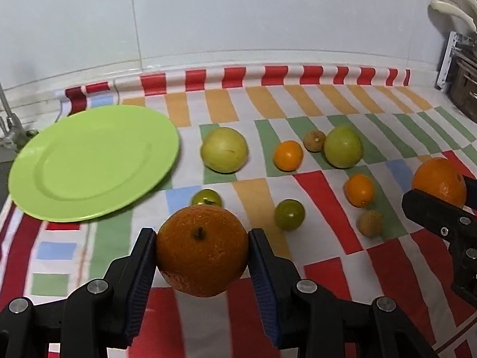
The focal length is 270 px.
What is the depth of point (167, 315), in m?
0.184
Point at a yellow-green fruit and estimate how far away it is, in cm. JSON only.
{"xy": [223, 151], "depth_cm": 27.6}
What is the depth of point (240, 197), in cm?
27.2
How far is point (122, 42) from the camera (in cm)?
40.6
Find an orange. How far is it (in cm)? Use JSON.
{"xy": [289, 153], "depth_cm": 28.5}
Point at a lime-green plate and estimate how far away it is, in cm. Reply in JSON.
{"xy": [99, 159], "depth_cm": 32.2}
